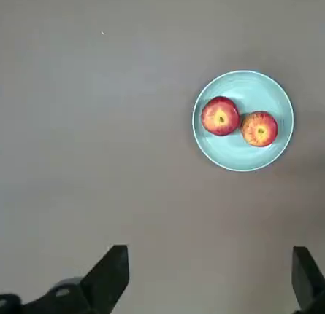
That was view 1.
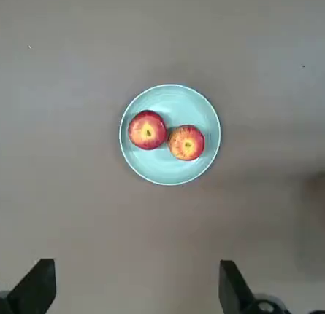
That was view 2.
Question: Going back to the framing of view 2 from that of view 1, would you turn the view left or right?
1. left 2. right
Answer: 2

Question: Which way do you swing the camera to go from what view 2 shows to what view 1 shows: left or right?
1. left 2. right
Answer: 1

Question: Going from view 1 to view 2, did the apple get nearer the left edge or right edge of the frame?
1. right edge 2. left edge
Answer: 2

